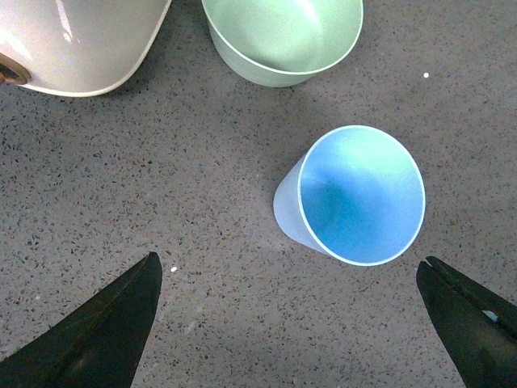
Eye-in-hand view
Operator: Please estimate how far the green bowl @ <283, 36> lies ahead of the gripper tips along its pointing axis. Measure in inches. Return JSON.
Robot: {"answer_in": 8.7}
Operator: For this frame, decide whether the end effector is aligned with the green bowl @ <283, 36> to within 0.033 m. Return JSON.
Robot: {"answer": false}
